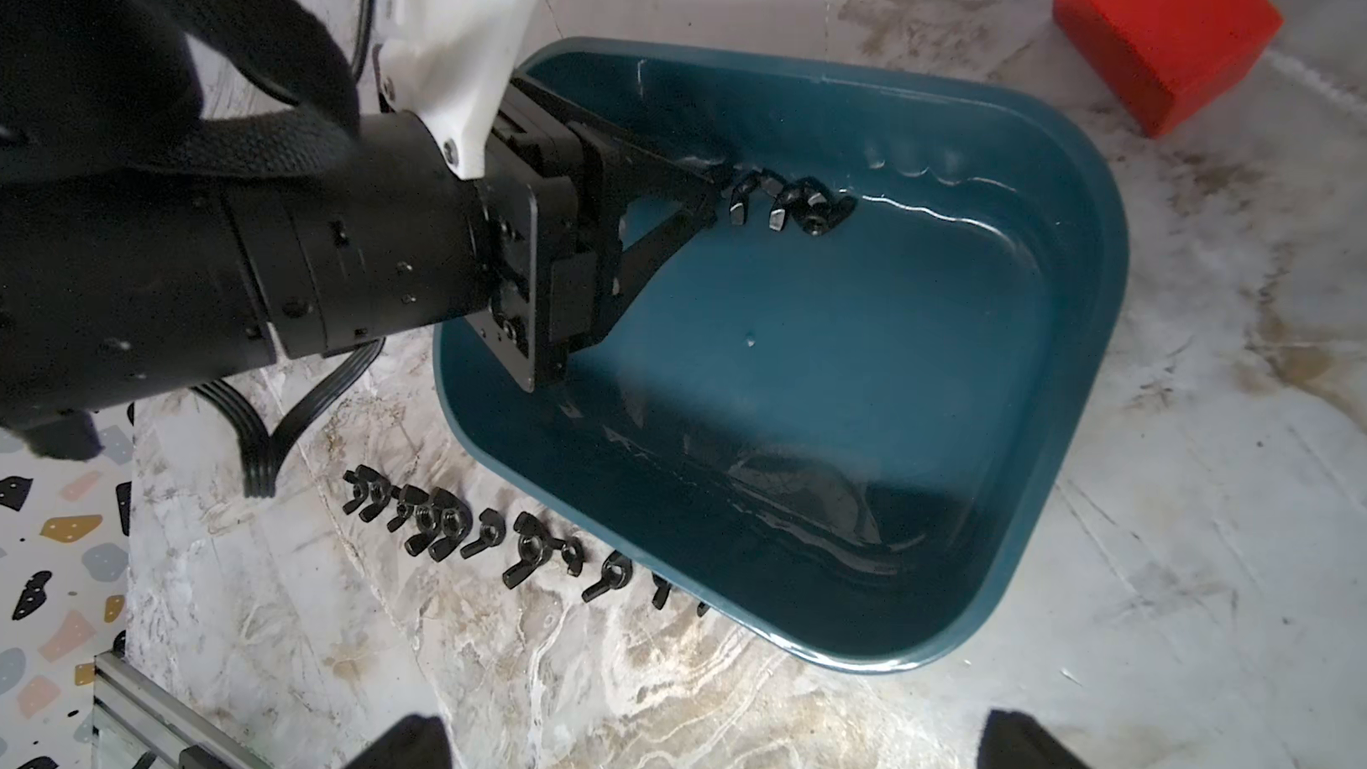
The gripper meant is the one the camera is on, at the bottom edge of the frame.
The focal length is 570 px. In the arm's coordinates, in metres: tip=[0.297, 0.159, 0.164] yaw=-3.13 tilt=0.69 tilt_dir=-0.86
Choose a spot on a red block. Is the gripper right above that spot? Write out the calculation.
Red block: at (1162, 12)
Going straight down, the gripper lands at: (889, 576)
Gap right in the image ≈ 0.084 m
Gap up in the image ≈ 0.166 m
Image right, in the arm's axes = (cos(yaw), sin(yaw)) = (cos(-3.13), sin(-3.13)) = (-1.000, -0.012)
Image up, in the arm's axes = (-sin(yaw), cos(yaw)) = (0.012, -1.000)
Move = gap right × image right + gap up × image up = 0.084 × (-1.000, -0.012) + 0.166 × (0.012, -1.000) = (-0.082, -0.167) m
New position = tip + move = (0.297, 0.159) + (-0.082, -0.167) = (0.215, -0.008) m
Distance to move = √((-0.082)² + (-0.167)²) = 0.186 m
Lined up (within 0.02 m)? 0.186 ≥ 0.02, so no
